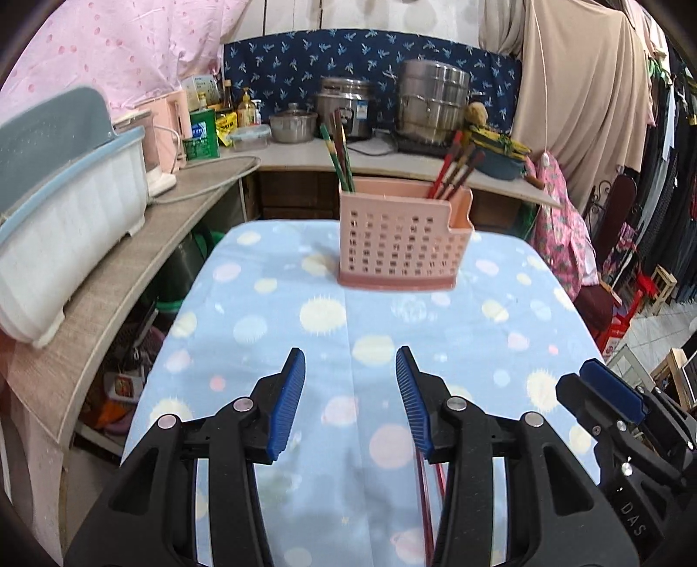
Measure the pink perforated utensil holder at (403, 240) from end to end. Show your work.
Physical size ~ 16.1 cm
Opposite edges: (404, 290), (407, 180)
Apparent size = sqrt((407 - 404)**2 + (290 - 180)**2) = 110 px
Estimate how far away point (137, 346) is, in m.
0.51
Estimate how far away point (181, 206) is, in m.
0.46
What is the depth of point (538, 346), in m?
0.32
